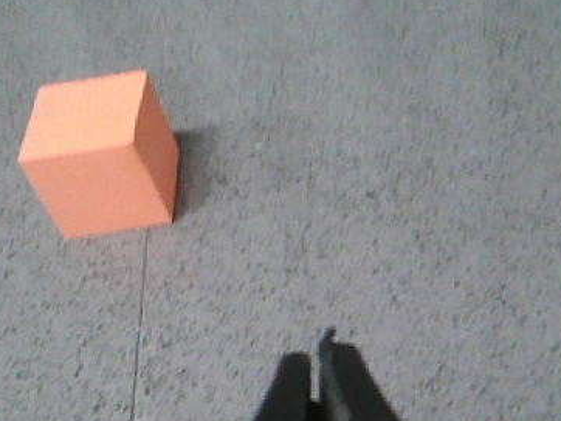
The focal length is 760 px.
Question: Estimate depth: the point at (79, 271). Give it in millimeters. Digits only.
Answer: 410

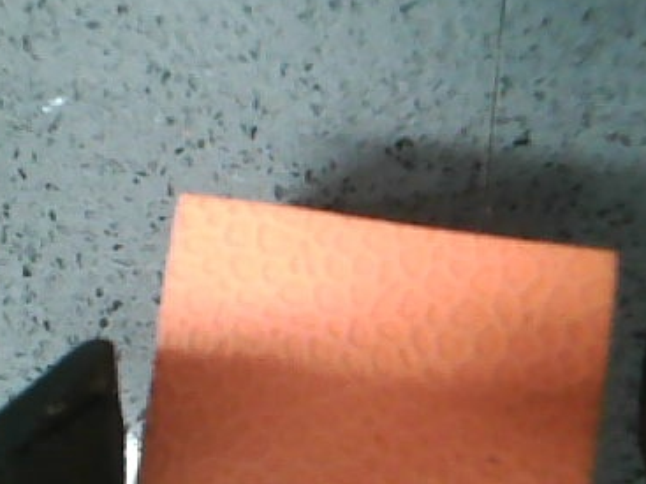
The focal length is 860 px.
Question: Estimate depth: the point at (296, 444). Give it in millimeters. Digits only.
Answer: 117

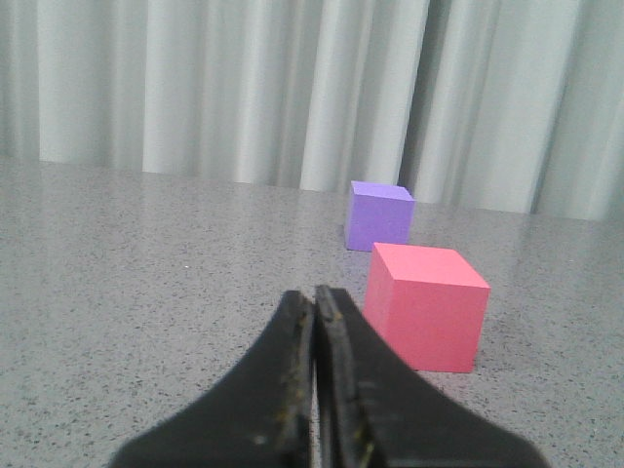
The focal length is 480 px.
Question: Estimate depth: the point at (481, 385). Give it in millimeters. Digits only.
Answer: 295

